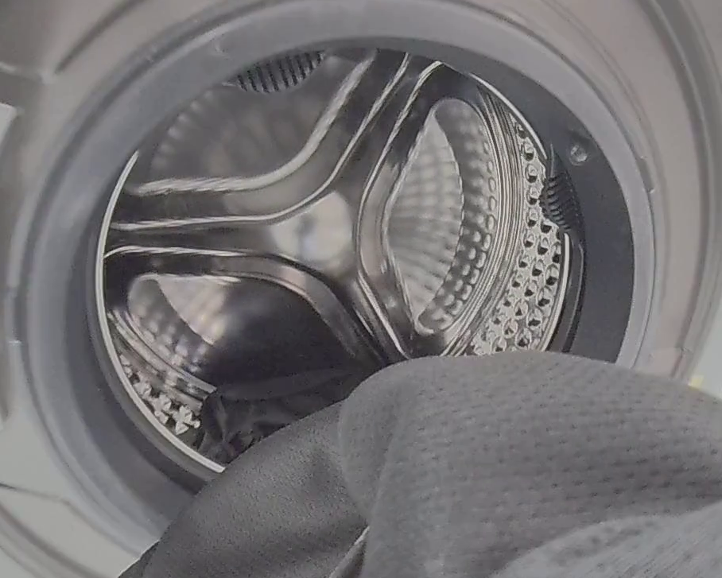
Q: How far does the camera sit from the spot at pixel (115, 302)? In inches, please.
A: 16.5
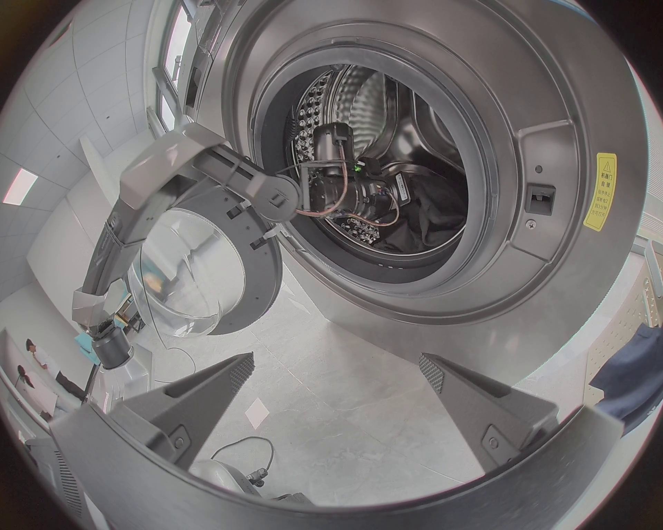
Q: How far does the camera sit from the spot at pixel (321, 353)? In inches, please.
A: 20.5
